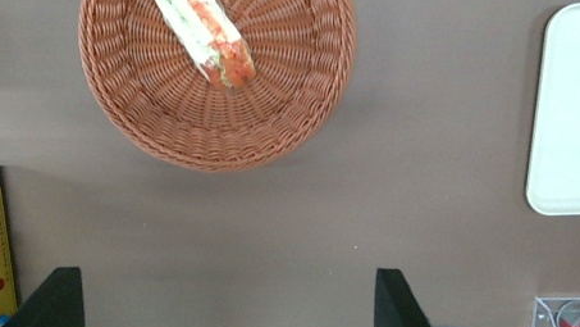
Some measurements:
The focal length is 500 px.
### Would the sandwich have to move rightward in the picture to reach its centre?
yes

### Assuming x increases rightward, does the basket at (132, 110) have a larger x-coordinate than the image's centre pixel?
no

